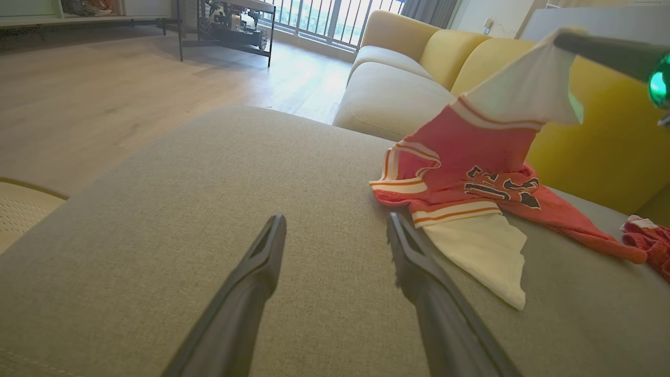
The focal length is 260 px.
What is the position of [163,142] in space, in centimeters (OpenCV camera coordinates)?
(-21.9, -5.0, 32.8)

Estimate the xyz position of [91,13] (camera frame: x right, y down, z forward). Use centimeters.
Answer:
(-151.2, -105.2, 150.7)

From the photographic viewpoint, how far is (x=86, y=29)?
5.779 feet

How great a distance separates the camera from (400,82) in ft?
3.592

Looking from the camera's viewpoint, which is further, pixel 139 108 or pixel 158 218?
pixel 139 108

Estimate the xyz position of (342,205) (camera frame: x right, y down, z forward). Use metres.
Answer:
(0.010, 0.027, 0.282)

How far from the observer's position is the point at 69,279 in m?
0.170

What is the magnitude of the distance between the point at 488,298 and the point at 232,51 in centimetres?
251.0

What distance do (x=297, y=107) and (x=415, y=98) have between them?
0.799m

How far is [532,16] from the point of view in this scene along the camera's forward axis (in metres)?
1.388

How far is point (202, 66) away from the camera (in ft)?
5.533

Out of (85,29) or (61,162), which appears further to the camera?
(85,29)

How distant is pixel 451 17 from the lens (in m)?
2.666

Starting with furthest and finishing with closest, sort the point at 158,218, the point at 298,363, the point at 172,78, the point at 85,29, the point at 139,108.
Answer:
1. the point at 85,29
2. the point at 172,78
3. the point at 139,108
4. the point at 158,218
5. the point at 298,363

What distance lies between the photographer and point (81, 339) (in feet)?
0.492

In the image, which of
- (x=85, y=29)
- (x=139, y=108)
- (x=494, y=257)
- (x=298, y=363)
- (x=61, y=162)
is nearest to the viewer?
(x=298, y=363)

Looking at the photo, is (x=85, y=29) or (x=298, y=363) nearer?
(x=298, y=363)

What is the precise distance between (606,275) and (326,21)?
3531 millimetres

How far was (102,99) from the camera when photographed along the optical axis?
106.7 centimetres

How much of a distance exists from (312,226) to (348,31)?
347.5 cm

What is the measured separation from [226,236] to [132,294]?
2.90 inches

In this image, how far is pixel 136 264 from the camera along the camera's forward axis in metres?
0.186

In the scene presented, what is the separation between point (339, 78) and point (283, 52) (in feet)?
2.471
